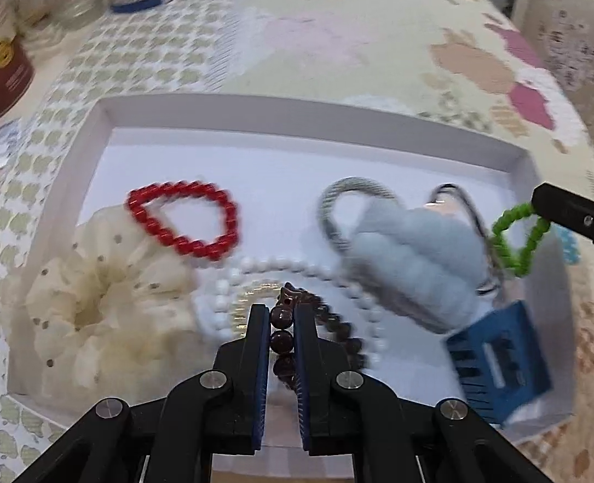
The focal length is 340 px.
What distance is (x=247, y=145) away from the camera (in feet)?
0.738

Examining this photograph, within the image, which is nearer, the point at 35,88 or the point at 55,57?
the point at 35,88

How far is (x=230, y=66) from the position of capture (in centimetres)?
26.2

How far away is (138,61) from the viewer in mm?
259

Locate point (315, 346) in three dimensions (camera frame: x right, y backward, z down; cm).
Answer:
(0.5, -9.6, 3.1)

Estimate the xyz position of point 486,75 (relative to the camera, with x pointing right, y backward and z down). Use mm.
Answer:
(222, -310, -188)

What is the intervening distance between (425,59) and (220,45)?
21.2cm

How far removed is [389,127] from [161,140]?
0.164 metres

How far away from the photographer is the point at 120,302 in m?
0.150

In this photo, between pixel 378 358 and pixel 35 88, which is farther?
pixel 35 88

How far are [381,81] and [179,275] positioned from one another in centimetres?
24.2

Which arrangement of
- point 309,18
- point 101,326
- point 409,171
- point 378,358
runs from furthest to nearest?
point 309,18
point 409,171
point 378,358
point 101,326

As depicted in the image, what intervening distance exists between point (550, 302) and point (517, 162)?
0.118 m

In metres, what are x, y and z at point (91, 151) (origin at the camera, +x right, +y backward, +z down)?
(-0.144, -0.198, -0.062)

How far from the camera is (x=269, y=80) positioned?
25.9 centimetres

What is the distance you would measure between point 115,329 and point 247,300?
0.072m

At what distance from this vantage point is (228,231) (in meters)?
0.190

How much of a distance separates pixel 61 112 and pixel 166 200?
0.154m

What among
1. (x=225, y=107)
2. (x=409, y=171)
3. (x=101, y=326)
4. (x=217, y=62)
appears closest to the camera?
(x=101, y=326)

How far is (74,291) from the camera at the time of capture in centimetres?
14.0

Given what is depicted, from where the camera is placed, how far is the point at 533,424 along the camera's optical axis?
0.155 meters

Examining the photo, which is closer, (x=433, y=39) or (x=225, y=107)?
(x=225, y=107)

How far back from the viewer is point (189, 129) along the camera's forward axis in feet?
0.742
